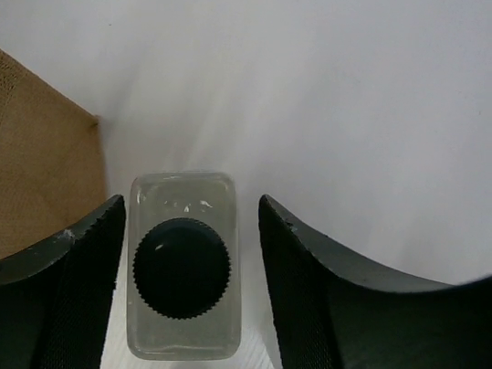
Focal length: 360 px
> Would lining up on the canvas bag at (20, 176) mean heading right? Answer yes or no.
No.
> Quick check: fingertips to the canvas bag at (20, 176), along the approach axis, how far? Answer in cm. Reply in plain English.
Depth-wise, along the approach, the canvas bag at (20, 176) lies in front of the fingers by 3.9 cm.
